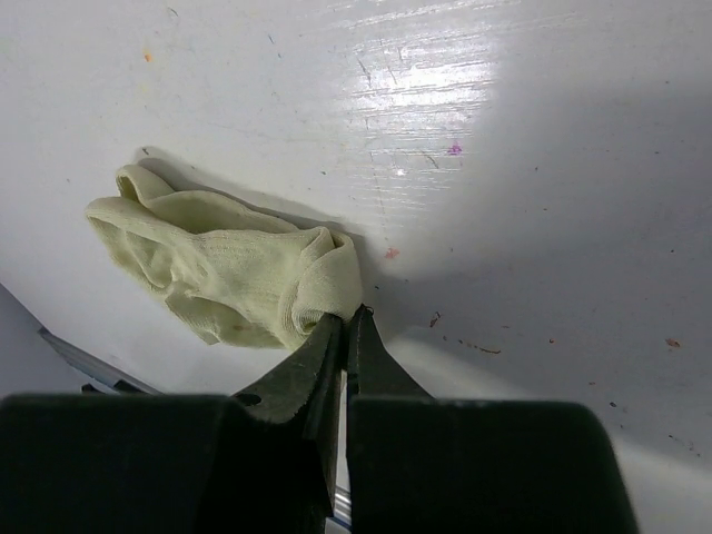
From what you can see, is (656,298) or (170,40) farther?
(170,40)

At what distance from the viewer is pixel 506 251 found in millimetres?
107

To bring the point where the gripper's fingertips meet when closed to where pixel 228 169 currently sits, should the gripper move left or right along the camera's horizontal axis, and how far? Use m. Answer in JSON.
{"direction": "left", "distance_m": 0.039}

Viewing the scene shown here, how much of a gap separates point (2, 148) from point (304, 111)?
222 millimetres

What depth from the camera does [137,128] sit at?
15.5 cm

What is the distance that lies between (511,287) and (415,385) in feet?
0.15

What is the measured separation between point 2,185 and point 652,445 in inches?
14.40

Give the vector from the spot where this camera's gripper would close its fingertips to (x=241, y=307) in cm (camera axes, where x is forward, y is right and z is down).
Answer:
(2.2, -4.3, -0.2)

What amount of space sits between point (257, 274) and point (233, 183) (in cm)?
3.3

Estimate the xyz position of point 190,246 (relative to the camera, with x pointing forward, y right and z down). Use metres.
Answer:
(0.157, -0.063, -0.007)

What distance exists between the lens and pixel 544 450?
0.102ft

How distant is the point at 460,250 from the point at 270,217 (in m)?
0.07

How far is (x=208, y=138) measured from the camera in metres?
0.14

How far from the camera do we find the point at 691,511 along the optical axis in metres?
0.14

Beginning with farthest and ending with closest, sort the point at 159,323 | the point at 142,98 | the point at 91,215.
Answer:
the point at 159,323, the point at 91,215, the point at 142,98

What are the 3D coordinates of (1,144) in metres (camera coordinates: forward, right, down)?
(0.232, -0.195, -0.065)

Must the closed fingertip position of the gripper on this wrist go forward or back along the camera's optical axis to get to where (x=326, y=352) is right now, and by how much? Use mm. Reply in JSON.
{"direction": "back", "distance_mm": 46}

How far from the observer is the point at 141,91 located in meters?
0.14

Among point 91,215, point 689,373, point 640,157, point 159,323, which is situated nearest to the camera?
point 640,157

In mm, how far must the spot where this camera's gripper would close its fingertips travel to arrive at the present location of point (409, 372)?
37

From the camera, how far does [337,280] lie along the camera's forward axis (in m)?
0.13

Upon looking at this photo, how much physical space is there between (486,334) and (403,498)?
0.352 feet

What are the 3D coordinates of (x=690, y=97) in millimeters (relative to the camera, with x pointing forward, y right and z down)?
(68, 52, -27)

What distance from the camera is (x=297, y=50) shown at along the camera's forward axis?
0.10m

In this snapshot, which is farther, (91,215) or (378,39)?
(91,215)

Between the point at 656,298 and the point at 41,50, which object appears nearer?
the point at 656,298

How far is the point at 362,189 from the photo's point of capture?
119 millimetres
